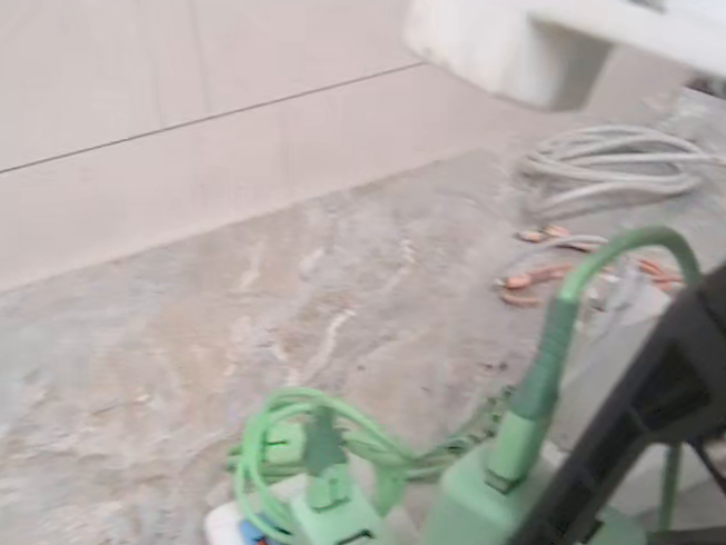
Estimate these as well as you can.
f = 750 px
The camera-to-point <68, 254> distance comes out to 23.1 inches.
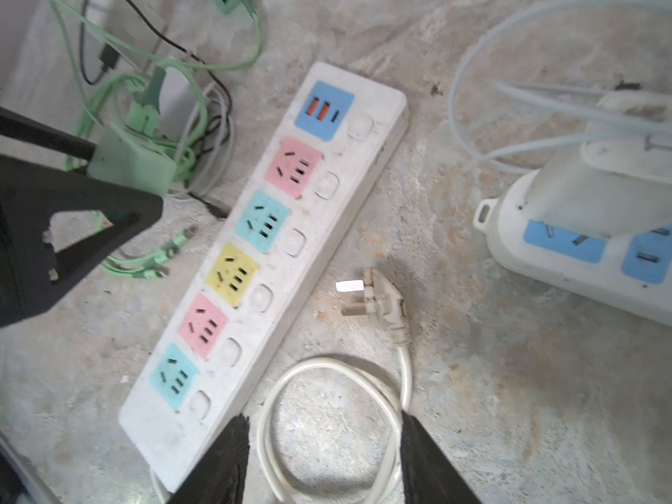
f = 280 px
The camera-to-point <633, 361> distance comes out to 6.1 inches.
